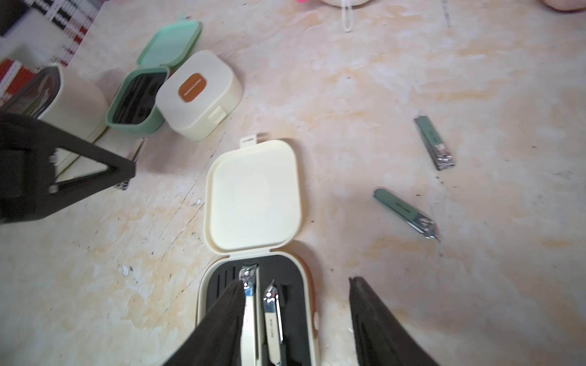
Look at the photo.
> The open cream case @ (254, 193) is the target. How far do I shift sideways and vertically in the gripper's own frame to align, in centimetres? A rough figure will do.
Left 5 cm, down 3 cm.
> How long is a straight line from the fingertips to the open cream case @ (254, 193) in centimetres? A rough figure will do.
15 cm.
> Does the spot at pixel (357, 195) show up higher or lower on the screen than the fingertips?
Higher.
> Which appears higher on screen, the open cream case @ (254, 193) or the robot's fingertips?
The open cream case @ (254, 193).
